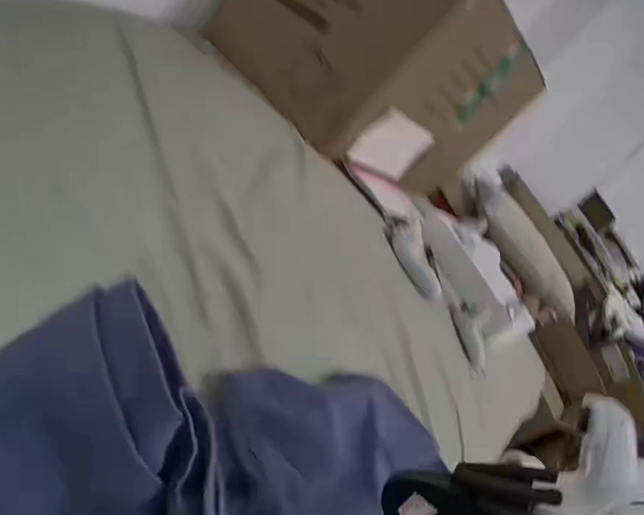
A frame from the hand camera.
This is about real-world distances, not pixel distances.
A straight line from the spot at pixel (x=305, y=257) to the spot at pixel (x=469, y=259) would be 441 millimeters long.
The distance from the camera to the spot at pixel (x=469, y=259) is 807 millimeters.
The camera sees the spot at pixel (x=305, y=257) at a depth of 490 millimeters.
